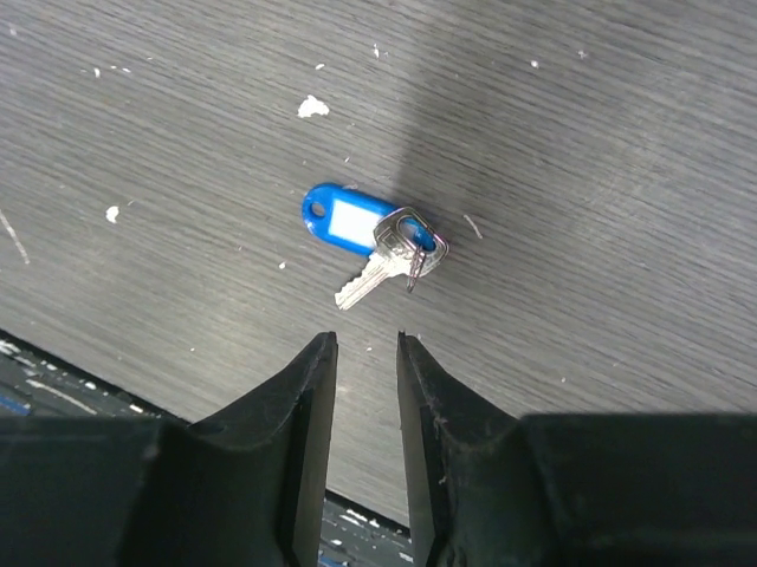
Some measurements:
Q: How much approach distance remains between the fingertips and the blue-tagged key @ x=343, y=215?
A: Around 1.7 in to go.
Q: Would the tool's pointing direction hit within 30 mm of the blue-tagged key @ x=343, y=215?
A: yes
